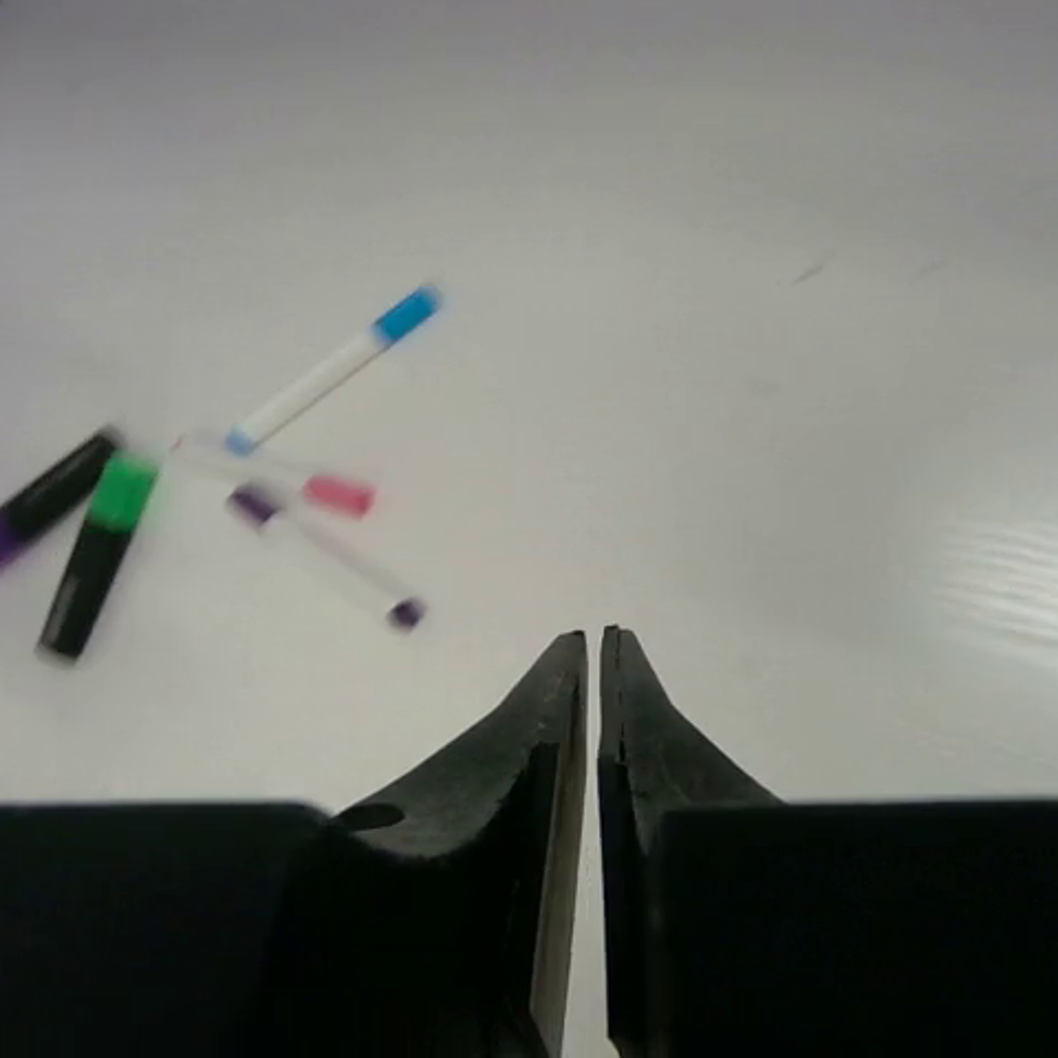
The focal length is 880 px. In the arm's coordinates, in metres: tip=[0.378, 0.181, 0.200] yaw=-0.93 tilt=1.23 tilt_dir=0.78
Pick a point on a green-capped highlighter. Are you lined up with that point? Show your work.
Green-capped highlighter: pixel (128, 479)
Spot straight below the gripper: (794, 741)
Error right in the image: about -0.321 m
Error up in the image: about 0.141 m
Image right, in the arm's axes = (cos(yaw), sin(yaw)) = (cos(-0.93), sin(-0.93)) = (0.598, -0.802)
Image up, in the arm's axes = (-sin(yaw), cos(yaw)) = (0.802, 0.598)
Move = error right * image right + error up * image up = -0.321 * (0.598, -0.802) + 0.141 * (0.802, 0.598) = (-0.079, 0.342) m
New position = tip + move = (0.378, 0.181) + (-0.079, 0.342) = (0.299, 0.523) m
Length of the move = sqrt((-0.079)^2 + 0.342^2) = 0.351 m
Lined up (within 0.02 m)? 0.351 >= 0.02, so no
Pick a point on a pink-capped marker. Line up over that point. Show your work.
Pink-capped marker: pixel (340, 494)
Spot straight below the gripper: (794, 741)
Error right in the image: about -0.194 m
Error up in the image: about 0.116 m
Image right, in the arm's axes = (cos(yaw), sin(yaw)) = (cos(-0.93), sin(-0.93)) = (0.598, -0.802)
Image up, in the arm's axes = (-sin(yaw), cos(yaw)) = (0.802, 0.598)
Move = error right * image right + error up * image up = -0.194 * (0.598, -0.802) + 0.116 * (0.802, 0.598) = (-0.023, 0.225) m
New position = tip + move = (0.378, 0.181) + (-0.023, 0.225) = (0.355, 0.406) m
Length of the move = sqrt((-0.023)^2 + 0.225^2) = 0.226 m
Lined up before moving (within 0.02 m)? 0.226 >= 0.02, so no
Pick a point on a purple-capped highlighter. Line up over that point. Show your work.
Purple-capped highlighter: pixel (40, 505)
Spot straight below the gripper: (794, 741)
Error right in the image: about -0.383 m
Error up in the image: about 0.134 m
Image right, in the arm's axes = (cos(yaw), sin(yaw)) = (cos(-0.93), sin(-0.93)) = (0.598, -0.802)
Image up, in the arm's axes = (-sin(yaw), cos(yaw)) = (0.802, 0.598)
Move = error right * image right + error up * image up = -0.383 * (0.598, -0.802) + 0.134 * (0.802, 0.598) = (-0.122, 0.387) m
New position = tip + move = (0.378, 0.181) + (-0.122, 0.387) = (0.256, 0.568) m
Length of the move = sqrt((-0.122)^2 + 0.387^2) = 0.406 m
Lined up before moving (within 0.02 m)? 0.406 >= 0.02, so no
